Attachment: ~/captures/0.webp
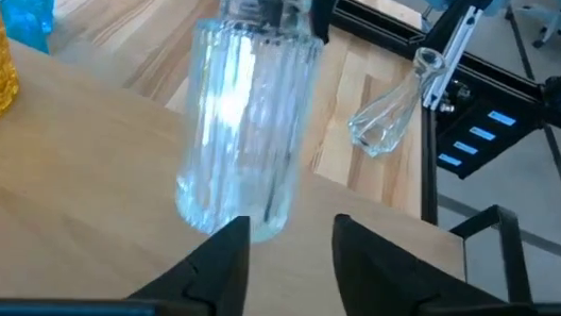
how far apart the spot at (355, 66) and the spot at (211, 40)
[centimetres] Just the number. 45.1
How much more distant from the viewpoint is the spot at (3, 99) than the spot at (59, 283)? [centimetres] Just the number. 2.8
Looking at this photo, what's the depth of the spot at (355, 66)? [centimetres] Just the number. 53.4
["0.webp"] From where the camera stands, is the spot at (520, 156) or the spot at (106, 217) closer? spot at (106, 217)
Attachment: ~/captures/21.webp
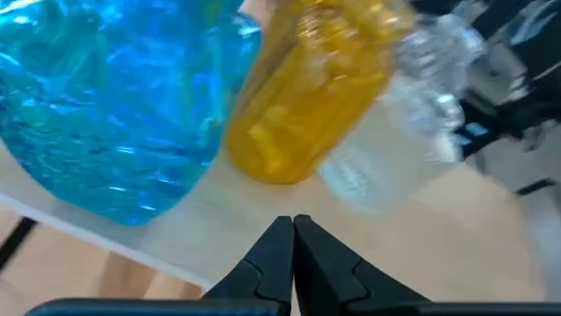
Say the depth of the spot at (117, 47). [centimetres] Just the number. 9.1
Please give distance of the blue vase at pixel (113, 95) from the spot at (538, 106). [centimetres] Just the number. 89.4
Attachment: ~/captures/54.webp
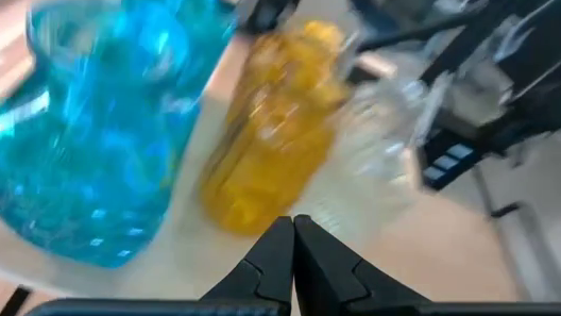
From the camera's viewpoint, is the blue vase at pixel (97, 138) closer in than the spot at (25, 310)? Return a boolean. true
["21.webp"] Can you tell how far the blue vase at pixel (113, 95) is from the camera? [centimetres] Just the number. 9.4
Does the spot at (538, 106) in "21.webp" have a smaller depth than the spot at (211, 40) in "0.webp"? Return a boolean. false
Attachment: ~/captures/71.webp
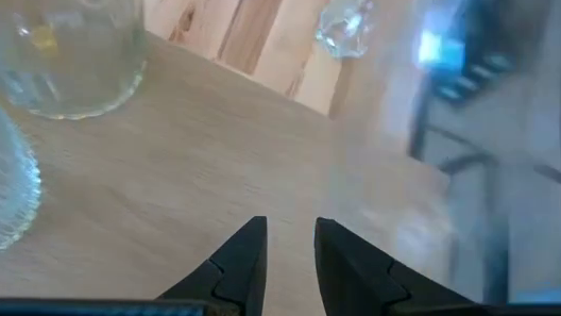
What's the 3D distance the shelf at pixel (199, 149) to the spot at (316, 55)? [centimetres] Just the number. 27.0
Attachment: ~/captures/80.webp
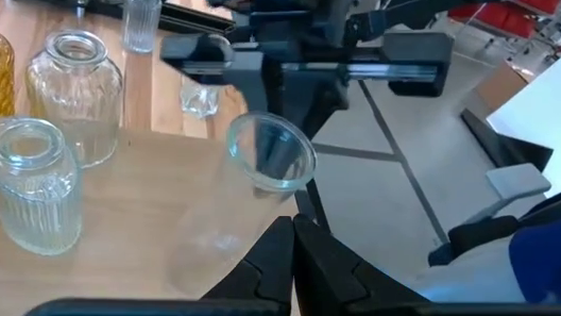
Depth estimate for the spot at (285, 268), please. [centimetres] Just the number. 6.9
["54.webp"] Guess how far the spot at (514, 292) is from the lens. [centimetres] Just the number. 31.0
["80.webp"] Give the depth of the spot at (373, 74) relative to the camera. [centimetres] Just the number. 20.4
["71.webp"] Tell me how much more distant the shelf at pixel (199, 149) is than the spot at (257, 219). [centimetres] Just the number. 5.2
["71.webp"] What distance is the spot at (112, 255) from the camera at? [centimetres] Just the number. 12.5
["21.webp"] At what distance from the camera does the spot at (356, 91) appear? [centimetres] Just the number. 16.0
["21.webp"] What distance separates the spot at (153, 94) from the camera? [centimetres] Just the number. 9.7
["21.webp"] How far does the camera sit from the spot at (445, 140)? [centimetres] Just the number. 19.4
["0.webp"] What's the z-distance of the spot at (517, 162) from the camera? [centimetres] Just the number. 204.5
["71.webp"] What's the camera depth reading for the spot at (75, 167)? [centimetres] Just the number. 13.1
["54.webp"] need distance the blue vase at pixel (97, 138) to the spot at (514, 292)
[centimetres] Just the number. 35.9
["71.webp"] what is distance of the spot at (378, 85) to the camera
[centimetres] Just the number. 40.6
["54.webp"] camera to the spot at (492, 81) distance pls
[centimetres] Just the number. 366.1
